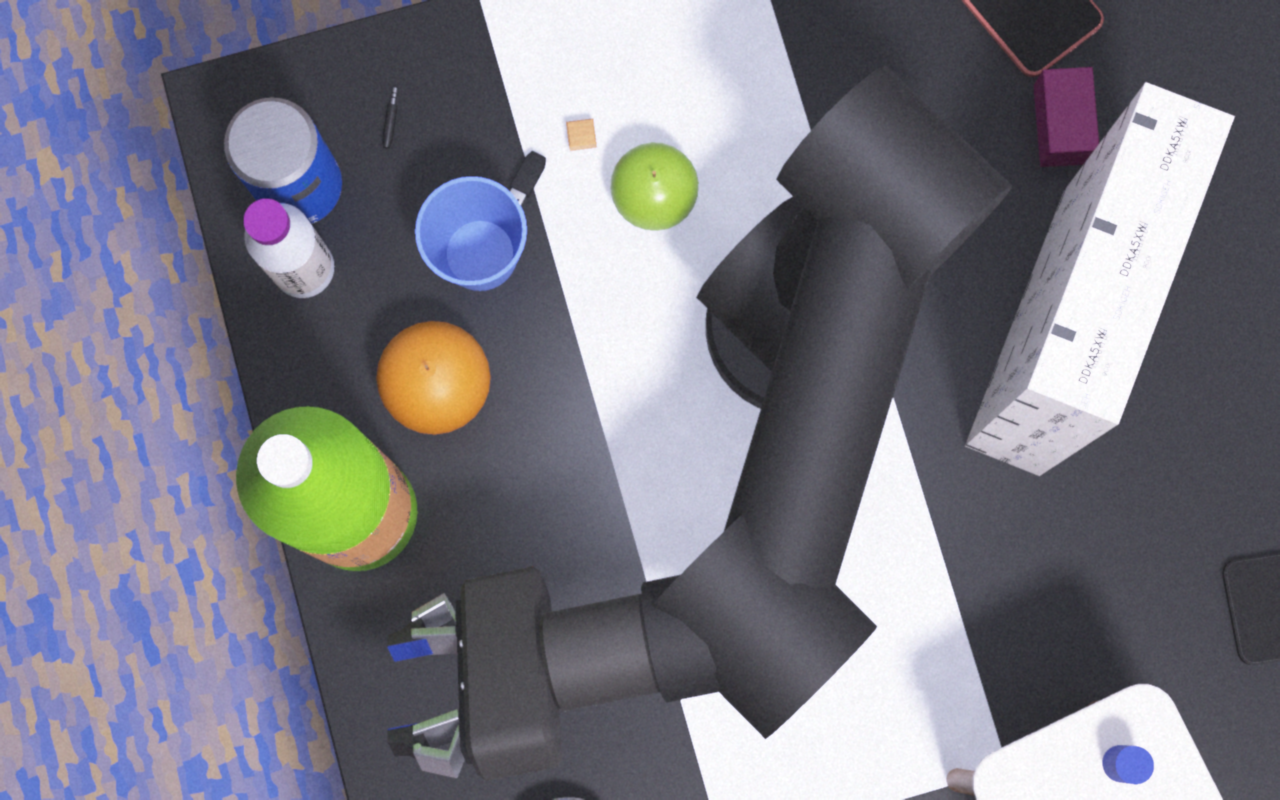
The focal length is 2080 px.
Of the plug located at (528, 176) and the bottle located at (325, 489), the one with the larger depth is the plug.
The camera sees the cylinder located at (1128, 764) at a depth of 4 ft.
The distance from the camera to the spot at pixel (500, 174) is 5 ft.
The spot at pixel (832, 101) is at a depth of 5 ft.
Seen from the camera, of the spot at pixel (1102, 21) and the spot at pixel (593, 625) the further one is the spot at pixel (1102, 21).
